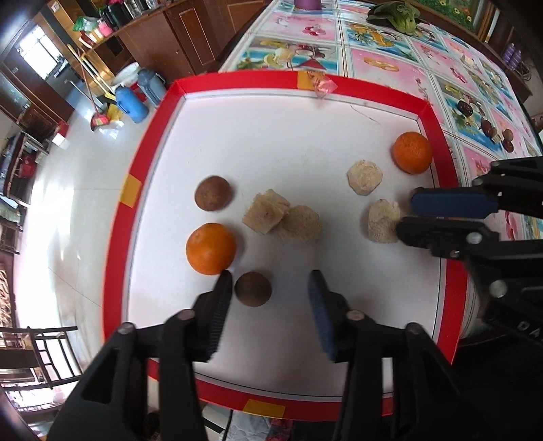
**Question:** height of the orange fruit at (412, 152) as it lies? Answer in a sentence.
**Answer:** As it sits, the orange fruit at (412, 152) is 1 inch tall.

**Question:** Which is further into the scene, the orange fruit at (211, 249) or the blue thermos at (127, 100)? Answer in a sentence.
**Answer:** Ranking the orange fruit at (211, 249) and the blue thermos at (127, 100) by depth, the farther comes out as the blue thermos.

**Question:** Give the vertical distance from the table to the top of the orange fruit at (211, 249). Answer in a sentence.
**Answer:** The top of the orange fruit at (211, 249) is 1 inch above the table.

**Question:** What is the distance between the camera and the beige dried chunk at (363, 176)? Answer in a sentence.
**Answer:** The beige dried chunk at (363, 176) appears at a camera distance of 5 inches.

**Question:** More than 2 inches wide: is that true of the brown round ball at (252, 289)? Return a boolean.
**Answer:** False

